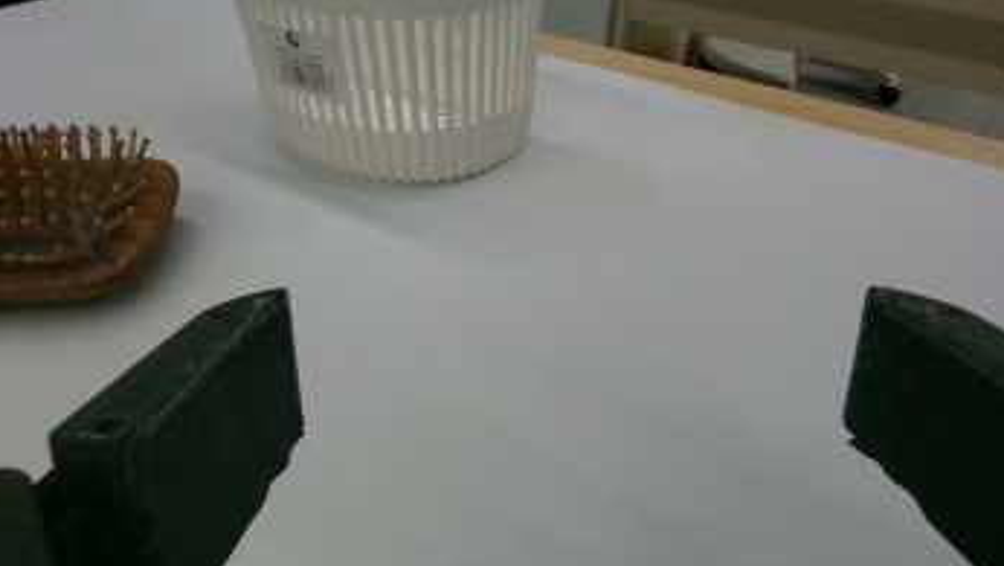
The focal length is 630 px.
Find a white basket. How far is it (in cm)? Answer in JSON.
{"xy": [390, 13], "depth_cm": 25.4}
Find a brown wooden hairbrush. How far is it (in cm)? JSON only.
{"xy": [39, 204], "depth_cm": 23.8}
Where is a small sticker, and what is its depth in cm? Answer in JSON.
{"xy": [309, 68], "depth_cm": 27.8}
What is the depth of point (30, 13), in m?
0.494
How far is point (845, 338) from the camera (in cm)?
23.8
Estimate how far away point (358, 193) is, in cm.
30.7
